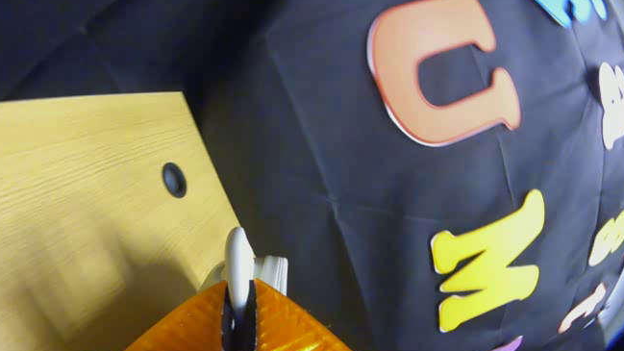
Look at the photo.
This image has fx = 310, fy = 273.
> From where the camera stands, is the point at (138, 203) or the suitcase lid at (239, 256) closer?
That would be the suitcase lid at (239, 256).
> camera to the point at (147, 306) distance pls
That's 25.6 cm.
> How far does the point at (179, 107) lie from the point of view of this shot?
The point at (179, 107) sits about 48.7 cm away.
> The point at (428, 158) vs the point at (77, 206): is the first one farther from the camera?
yes
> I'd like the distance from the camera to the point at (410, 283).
59.1 cm or so.
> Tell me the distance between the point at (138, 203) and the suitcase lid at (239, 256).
approx 24.9 cm
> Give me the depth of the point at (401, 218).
About 55.7 cm from the camera.
